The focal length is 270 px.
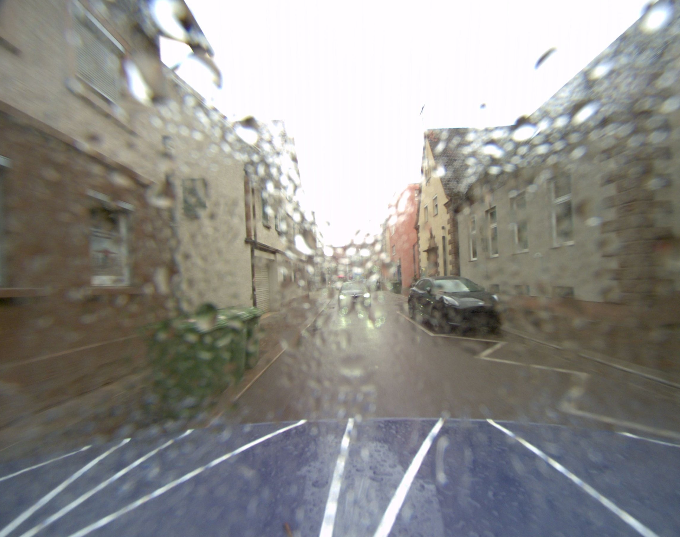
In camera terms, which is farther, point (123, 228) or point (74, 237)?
point (123, 228)

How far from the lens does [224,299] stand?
407 inches

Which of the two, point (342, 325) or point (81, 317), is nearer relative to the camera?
point (81, 317)

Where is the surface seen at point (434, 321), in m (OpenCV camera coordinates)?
(2.64, 1.46, 7.25)

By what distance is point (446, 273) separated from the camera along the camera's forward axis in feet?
56.1

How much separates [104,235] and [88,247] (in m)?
1.30

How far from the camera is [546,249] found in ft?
28.8

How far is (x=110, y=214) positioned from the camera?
15.1 feet

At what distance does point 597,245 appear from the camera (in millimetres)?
6949

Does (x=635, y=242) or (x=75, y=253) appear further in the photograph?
(x=635, y=242)

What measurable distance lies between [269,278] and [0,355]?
35.7ft

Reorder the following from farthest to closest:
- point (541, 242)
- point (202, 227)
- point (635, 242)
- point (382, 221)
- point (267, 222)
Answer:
point (382, 221), point (267, 222), point (202, 227), point (541, 242), point (635, 242)

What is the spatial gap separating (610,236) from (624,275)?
1036mm

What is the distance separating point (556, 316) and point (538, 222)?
3.27 metres

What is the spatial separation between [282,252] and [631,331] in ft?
45.8

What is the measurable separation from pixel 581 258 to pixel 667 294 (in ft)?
6.29

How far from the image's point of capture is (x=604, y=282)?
6767mm

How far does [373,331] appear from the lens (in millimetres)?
8205

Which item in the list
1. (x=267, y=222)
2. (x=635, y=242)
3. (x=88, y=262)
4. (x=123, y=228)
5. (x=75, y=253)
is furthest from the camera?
(x=267, y=222)

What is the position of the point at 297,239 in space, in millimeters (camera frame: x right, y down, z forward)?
(-2995, -2018, 19716)

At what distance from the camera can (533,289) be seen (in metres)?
9.46

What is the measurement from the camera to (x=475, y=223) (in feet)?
45.1

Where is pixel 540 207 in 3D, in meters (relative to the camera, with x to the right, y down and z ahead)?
(6.89, -2.07, 9.01)
